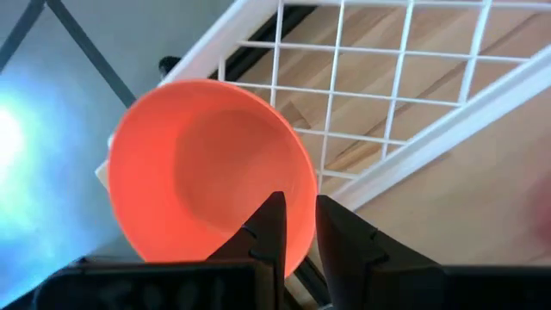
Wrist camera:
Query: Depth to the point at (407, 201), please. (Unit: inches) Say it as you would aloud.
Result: twelve inches
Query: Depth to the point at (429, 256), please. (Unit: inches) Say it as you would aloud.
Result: thirteen inches
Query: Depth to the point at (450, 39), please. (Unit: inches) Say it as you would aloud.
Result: eleven inches
